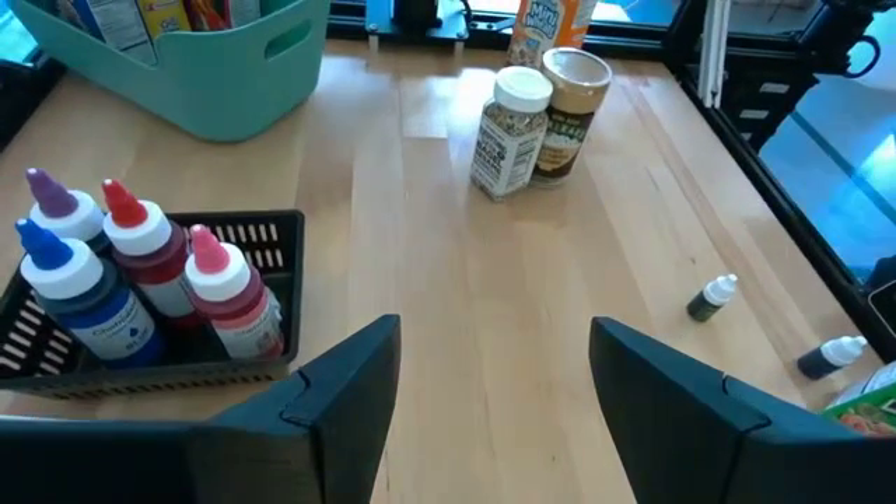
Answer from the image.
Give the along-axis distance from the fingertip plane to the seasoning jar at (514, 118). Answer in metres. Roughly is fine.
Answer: 0.27 m
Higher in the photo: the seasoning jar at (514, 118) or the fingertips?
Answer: the seasoning jar at (514, 118)
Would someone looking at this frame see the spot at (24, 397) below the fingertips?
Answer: yes
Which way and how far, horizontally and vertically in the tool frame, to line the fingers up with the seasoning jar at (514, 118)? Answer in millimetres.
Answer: right: 37 mm, up: 36 mm
